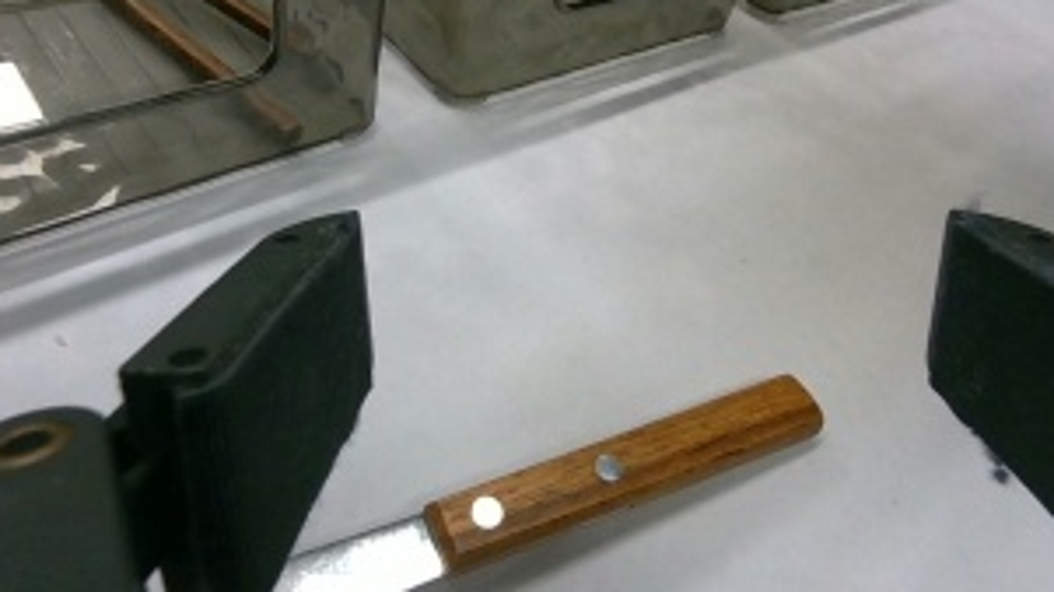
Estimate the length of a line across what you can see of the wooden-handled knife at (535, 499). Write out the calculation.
Actual size ≈ 1.3 cm
Edge pixels: (524, 470), (549, 536)
Size in the image = √((549 - 524)² + (536 - 470)²) = 71 px
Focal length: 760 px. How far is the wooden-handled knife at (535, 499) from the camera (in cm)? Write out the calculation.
Distance = focal length · actual size / size in the image = 760 · 1.3 / 71 = 13.9 cm
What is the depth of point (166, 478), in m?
0.07
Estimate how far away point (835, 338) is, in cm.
21.8
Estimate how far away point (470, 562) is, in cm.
13.8
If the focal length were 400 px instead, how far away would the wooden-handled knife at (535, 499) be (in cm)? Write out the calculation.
Distance = focal length · actual size / size in the image = 400 · 1.3 / 71 = 7.3 cm
